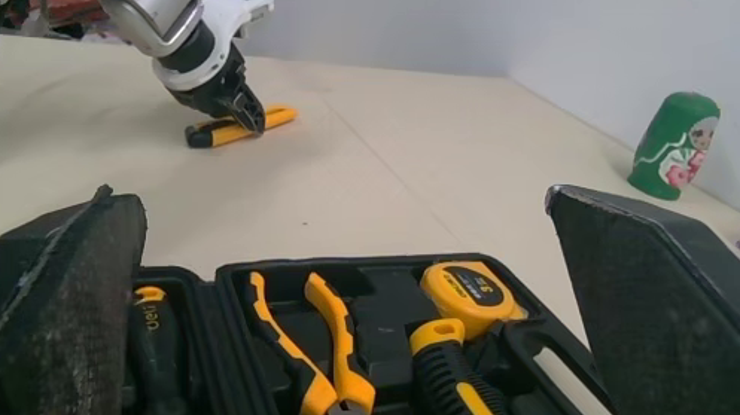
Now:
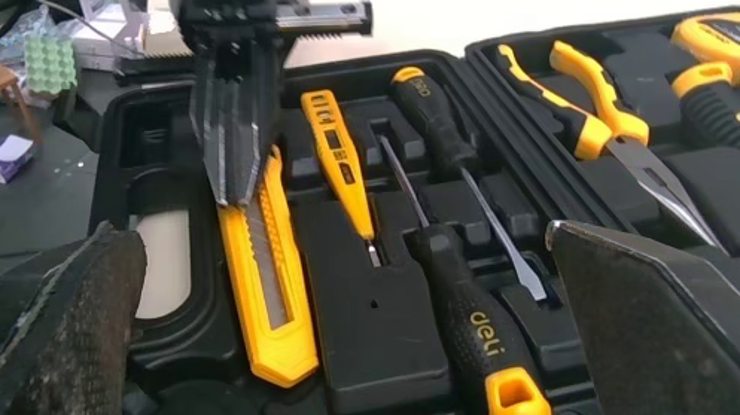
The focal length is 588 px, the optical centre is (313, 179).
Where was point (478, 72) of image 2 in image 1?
[221, 303]
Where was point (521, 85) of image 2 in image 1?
[261, 325]
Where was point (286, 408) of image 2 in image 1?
out of view
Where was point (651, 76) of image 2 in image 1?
[391, 326]
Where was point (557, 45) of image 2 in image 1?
[312, 277]
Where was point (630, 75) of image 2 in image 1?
[372, 323]
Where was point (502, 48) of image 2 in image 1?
[254, 276]
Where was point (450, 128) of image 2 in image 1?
[169, 374]
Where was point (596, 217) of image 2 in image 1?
out of view
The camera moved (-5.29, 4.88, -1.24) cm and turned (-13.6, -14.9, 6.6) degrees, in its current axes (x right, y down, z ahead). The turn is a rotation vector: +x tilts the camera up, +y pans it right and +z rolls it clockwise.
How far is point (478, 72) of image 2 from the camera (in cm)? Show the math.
Same point in image 1: (221, 303)
Lens distortion: small
With the camera's turn undone = (221, 303) rotated by (13.6, 14.9, -6.6) degrees = (382, 162)
Parallax in x = 382 - 478 = -96 px
Pixels from centre = 382 - 313 = 69 px
Depth = (focal length * move right - pixels from centre * move ahead) / parallax = (588 * (-5.29) - 69 * (-1.24)) / (-96) = (-3110.52 - (-85.56)) / (-96) = -3024.96 / (-96) = 31.5 cm
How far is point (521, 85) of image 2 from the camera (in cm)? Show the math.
Same point in image 1: (261, 325)
Lens distortion: small
With the camera's turn undone = (261, 325) rotated by (13.6, 14.9, -6.6) degrees = (424, 179)
Parallax in x = 424 - 521 = -97 px
Pixels from centre = 424 - 313 = 111 px
Depth = (focal length * move right - pixels from centre * move ahead) / parallax = (588 * (-5.29) - 111 * (-1.24)) / (-97) = (-3110.52 - (-137.64)) / (-97) = -2972.88 / (-97) = 30.6 cm
